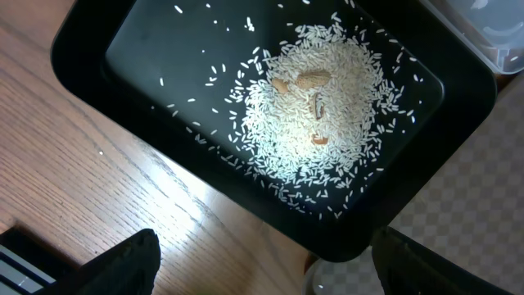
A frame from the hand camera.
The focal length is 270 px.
**Question:** Would you say the black tray @ (110, 74) is less than 370 mm from the gripper's fingertips? Answer in JSON.
**Answer:** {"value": true}

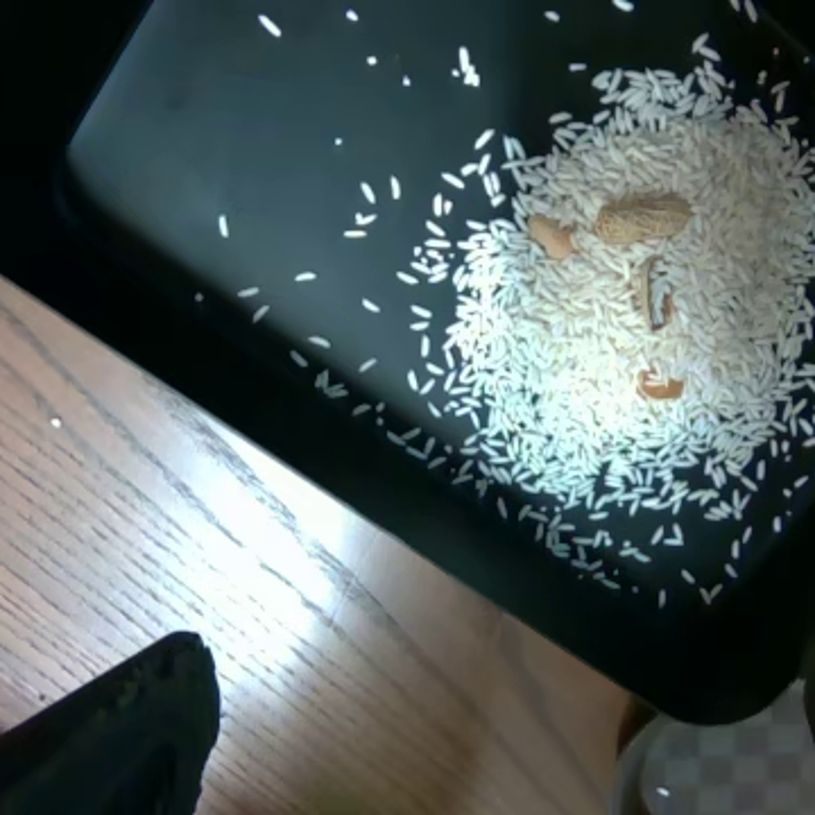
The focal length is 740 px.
**Question:** Would you say the black tray @ (84, 204) is less than 400 mm from the gripper's fingertips? Answer in JSON.
**Answer:** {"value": true}

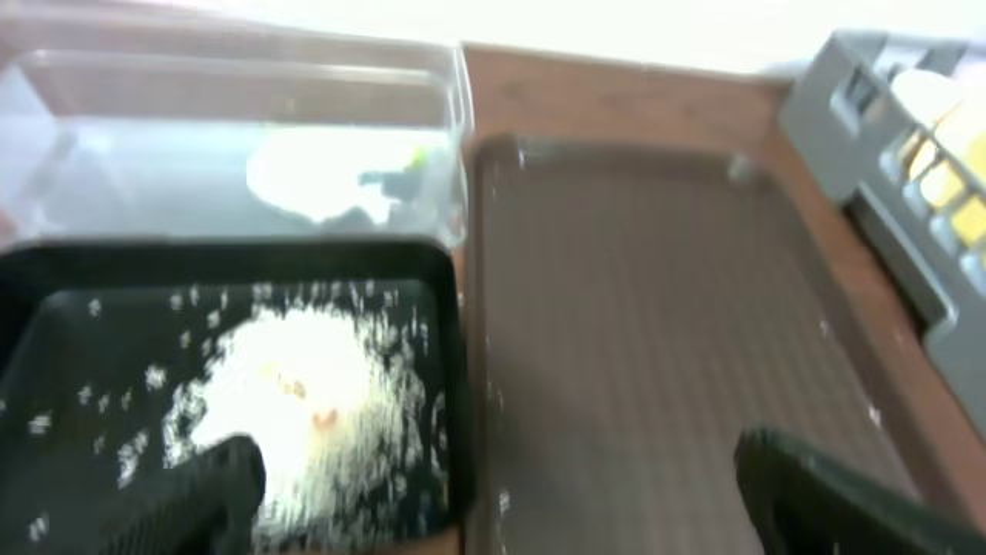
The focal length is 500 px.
**Question:** Would you say the black tray @ (70, 349) is less than 500 mm from the gripper's fingertips? Answer in JSON.
**Answer:** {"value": true}

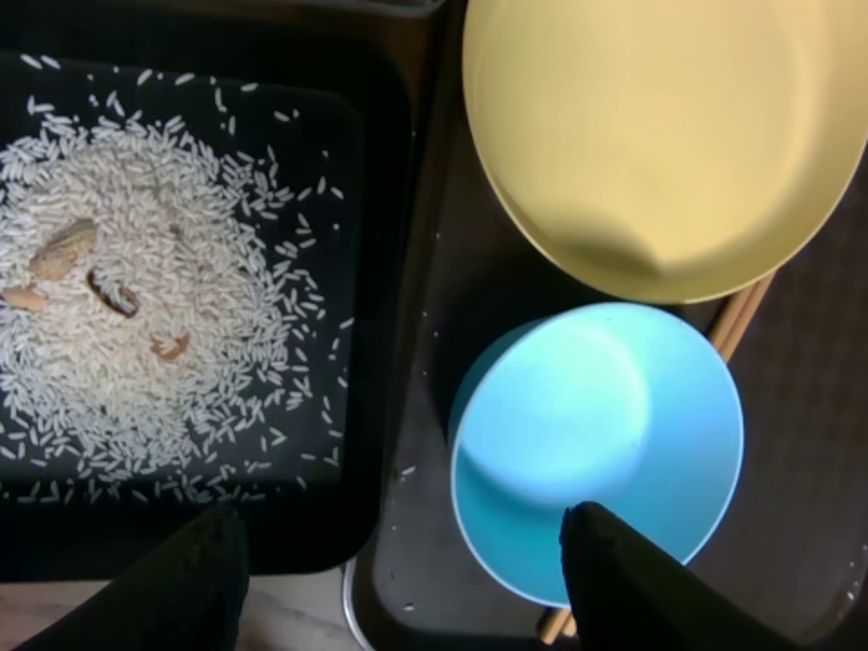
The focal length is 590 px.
**Question:** Would you say the black tray @ (856, 353) is less than 700 mm from the gripper's fingertips? Answer in JSON.
**Answer:** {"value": true}

